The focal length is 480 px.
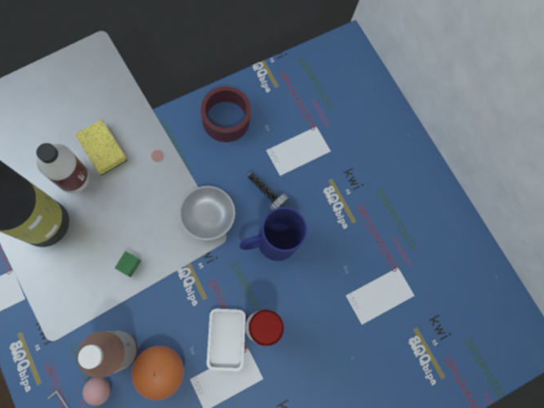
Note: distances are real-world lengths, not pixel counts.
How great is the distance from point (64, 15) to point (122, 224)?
58.46 inches

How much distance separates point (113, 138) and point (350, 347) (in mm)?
564

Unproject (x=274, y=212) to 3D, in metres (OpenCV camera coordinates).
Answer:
(0.003, 0.014, 0.782)

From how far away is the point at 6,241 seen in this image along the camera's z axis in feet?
2.732

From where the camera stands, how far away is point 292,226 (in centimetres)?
85.7

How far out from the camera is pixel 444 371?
84.7 cm

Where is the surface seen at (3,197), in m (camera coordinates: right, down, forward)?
(-0.351, -0.009, 0.614)

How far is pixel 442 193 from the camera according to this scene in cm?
92.8

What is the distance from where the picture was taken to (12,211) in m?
0.644

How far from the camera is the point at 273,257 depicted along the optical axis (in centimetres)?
83.1

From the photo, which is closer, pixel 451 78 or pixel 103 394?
pixel 103 394

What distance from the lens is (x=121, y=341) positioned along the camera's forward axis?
706 mm

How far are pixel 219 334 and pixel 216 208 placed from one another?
0.223 metres

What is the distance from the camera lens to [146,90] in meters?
1.902

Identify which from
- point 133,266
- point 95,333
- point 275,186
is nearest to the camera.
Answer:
point 95,333

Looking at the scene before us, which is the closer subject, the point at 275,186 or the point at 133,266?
the point at 133,266

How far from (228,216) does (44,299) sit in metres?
0.349
